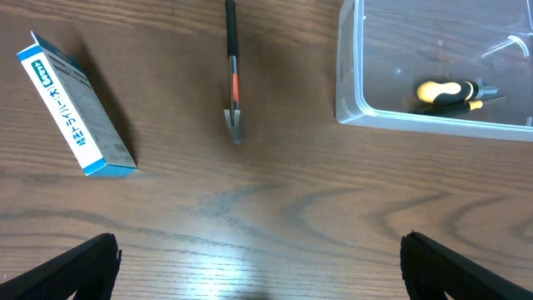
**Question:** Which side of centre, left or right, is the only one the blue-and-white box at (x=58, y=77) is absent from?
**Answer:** right

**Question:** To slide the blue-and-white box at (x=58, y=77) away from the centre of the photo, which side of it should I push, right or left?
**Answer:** right

